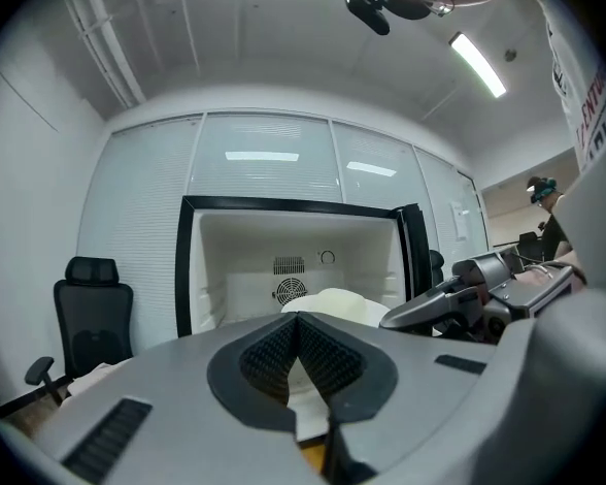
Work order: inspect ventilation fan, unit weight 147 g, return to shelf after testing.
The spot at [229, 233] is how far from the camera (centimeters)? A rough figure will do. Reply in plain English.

The z-distance from the camera to the spot at [229, 233] is 25 cm.

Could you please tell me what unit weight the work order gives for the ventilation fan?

The work order gives a unit weight of 147 g.

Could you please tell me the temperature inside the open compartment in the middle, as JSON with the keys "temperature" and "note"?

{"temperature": null, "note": "The temperature can't be told from the photo."}

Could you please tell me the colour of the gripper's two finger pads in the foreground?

Black

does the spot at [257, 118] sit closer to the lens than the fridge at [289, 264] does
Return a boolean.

false

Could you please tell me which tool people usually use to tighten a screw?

A screwdriver

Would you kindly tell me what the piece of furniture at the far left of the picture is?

It is an office chair with a headrest and an armrest.

